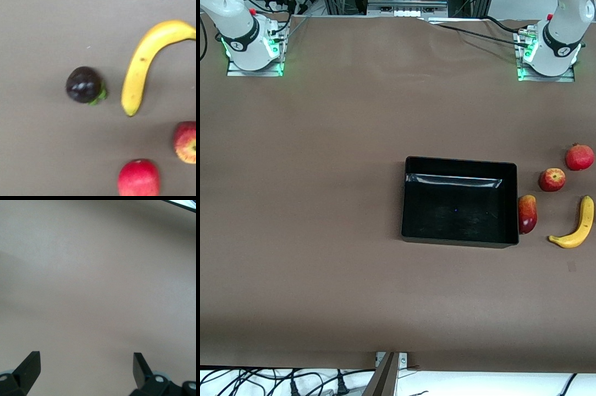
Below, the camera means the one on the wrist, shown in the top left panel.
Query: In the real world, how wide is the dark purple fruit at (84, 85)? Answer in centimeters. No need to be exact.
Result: 6cm
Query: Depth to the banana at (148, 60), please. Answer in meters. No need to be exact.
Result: 0.52m
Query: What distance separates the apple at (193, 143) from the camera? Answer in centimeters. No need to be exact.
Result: 51cm
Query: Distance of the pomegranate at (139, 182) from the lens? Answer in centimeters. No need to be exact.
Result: 53cm
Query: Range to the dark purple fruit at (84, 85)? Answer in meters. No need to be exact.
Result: 0.52m
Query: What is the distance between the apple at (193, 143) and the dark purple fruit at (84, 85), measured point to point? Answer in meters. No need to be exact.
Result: 0.20m
